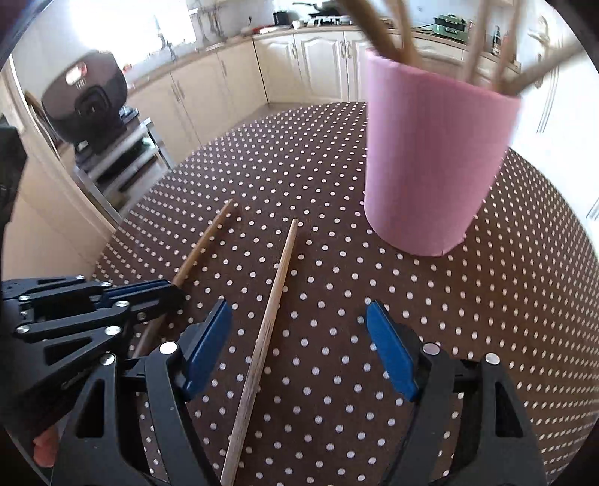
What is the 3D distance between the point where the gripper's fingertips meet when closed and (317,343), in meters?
0.023

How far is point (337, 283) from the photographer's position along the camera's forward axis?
0.432 ft

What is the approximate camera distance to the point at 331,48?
1144 mm

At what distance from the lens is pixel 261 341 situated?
115 millimetres

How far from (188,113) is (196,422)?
159.4cm

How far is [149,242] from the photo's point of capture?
17.5 cm

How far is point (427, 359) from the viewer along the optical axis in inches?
2.57

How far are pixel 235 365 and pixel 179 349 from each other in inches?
1.96

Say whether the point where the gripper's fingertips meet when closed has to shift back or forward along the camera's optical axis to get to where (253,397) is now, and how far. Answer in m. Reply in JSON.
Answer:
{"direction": "back", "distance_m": 0.031}

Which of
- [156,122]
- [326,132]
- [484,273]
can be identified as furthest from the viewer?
[156,122]

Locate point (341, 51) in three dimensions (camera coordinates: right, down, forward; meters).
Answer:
(0.301, -1.324, 1.134)

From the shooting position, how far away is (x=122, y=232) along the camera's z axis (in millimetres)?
192

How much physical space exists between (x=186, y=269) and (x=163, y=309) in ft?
0.117

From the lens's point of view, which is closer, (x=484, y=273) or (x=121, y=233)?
(x=484, y=273)

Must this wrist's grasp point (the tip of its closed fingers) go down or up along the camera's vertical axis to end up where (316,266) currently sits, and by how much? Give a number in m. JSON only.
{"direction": "up", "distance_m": 0.025}

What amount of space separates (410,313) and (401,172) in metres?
0.076

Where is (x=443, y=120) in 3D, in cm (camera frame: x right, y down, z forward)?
(5.6, -4.8, 6.5)

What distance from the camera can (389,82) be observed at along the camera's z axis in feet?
0.230

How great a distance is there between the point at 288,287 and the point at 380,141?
0.311 ft

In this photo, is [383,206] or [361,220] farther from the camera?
[361,220]

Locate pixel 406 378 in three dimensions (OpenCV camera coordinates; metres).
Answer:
(0.038, 0.046, 0.065)

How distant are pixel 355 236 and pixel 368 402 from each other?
0.101 m

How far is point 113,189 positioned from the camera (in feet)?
1.758

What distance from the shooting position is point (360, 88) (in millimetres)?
1323

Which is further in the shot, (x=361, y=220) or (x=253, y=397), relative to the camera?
(x=361, y=220)

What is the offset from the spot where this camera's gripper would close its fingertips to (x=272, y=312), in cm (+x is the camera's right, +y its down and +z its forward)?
(-1.5, -0.1, -0.5)

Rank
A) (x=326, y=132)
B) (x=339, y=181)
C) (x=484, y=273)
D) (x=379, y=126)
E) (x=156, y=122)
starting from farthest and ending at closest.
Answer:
(x=156, y=122) > (x=326, y=132) > (x=339, y=181) > (x=484, y=273) > (x=379, y=126)
